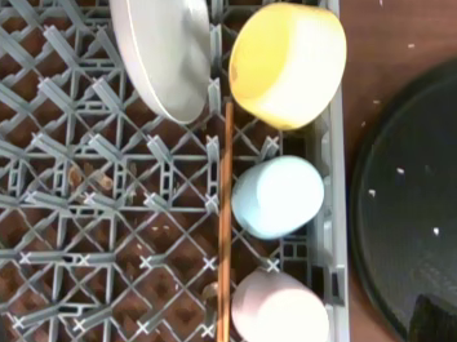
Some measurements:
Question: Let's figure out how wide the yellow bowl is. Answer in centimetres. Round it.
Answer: About 11 cm.

